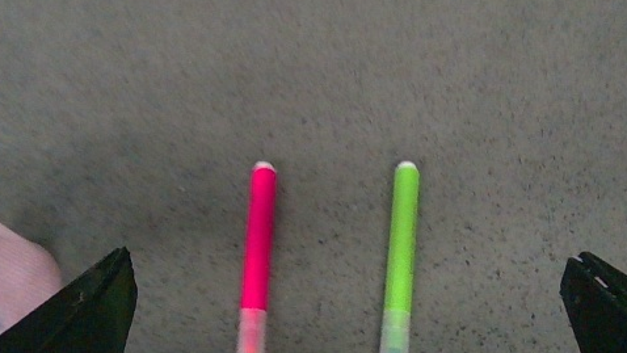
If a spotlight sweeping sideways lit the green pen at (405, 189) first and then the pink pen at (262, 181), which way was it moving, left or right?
left
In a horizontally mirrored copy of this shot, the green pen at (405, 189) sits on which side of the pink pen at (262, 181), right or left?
left
